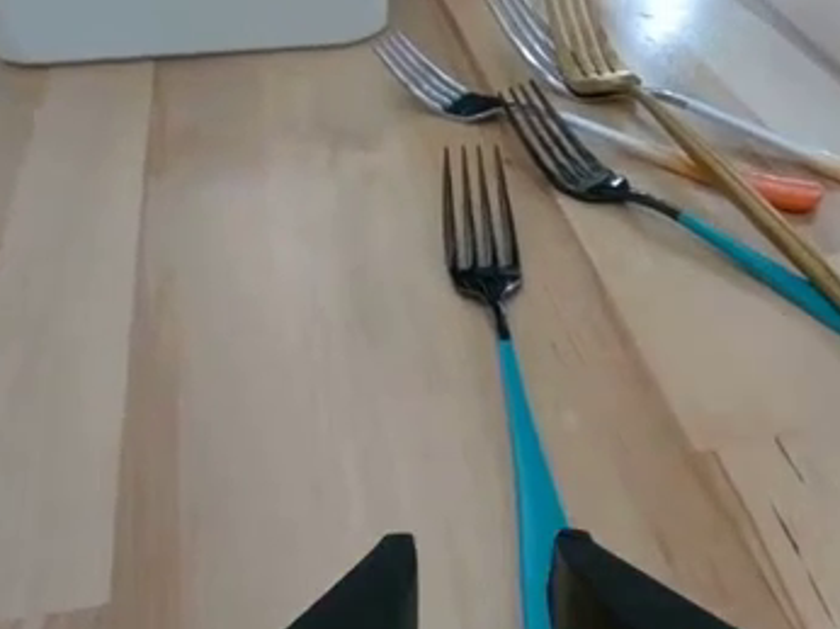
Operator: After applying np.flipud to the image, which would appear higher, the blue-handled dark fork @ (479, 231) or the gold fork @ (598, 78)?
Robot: the blue-handled dark fork
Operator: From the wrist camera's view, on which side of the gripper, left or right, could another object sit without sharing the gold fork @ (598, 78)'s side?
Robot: left
